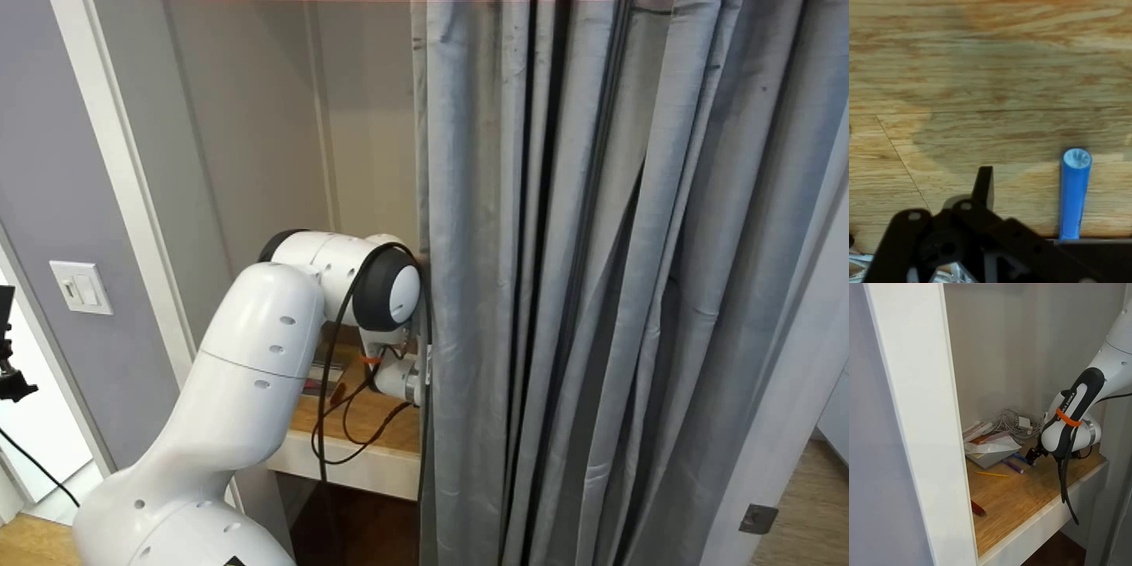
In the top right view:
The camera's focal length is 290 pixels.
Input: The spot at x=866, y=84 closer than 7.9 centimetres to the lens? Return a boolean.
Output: false
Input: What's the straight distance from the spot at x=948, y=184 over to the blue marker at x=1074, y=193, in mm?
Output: 95 millimetres
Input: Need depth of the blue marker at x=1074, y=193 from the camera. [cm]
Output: 18.8 centimetres
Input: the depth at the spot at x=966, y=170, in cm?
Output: 21.0 centimetres
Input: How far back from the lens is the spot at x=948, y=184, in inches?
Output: 8.9 inches
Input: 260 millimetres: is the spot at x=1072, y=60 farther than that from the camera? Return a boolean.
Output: false
